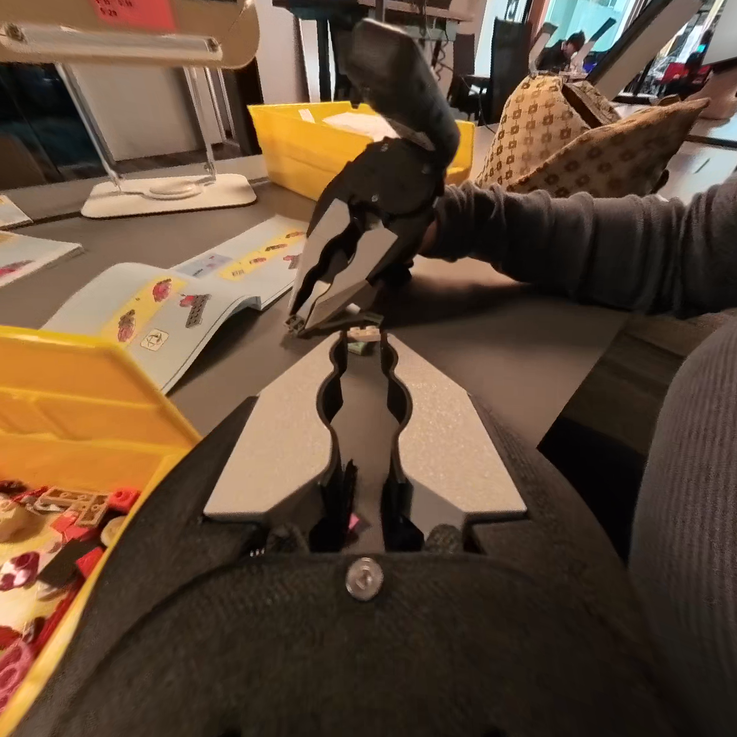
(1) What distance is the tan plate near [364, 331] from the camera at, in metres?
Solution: about 0.148 metres
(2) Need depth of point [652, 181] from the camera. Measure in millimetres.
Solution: about 428 millimetres
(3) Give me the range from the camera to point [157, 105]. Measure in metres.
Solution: about 3.109 metres
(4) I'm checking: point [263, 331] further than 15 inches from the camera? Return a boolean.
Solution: false
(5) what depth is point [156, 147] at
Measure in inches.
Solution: about 128.1 inches
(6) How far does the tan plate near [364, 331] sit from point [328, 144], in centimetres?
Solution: about 37.3 centimetres
